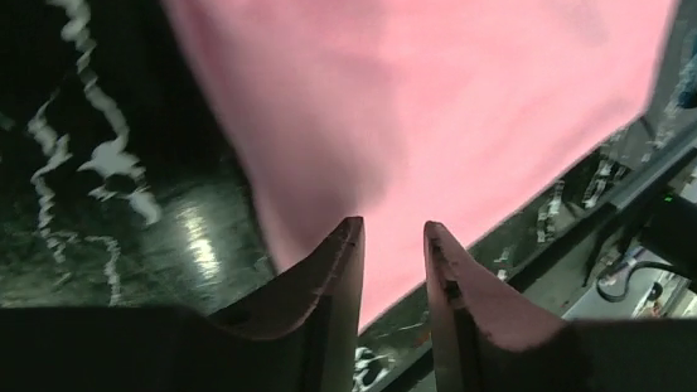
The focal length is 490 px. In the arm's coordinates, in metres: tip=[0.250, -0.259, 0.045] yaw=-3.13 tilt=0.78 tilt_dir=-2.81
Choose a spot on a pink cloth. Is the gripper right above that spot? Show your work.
Pink cloth: pixel (414, 39)
Going straight down, the gripper lands at: (352, 202)
Error right in the picture ~ 0.024 m
Error up in the picture ~ 0.051 m
Picture right, in the arm's axes = (cos(yaw), sin(yaw)) = (cos(-3.13), sin(-3.13)) = (-1.000, -0.012)
Picture up, in the arm's axes = (-sin(yaw), cos(yaw)) = (0.012, -1.000)
Move = error right * picture right + error up * picture up = 0.024 * (-1.000, -0.012) + 0.051 * (0.012, -1.000) = (-0.023, -0.051) m
Target = tip + move = (0.250, -0.259) + (-0.023, -0.051) = (0.227, -0.310) m
Distance to move = sqrt((-0.023)**2 + (-0.051)**2) = 0.056 m
Lined up (within 0.02 m)? 0.056 >= 0.02, so no
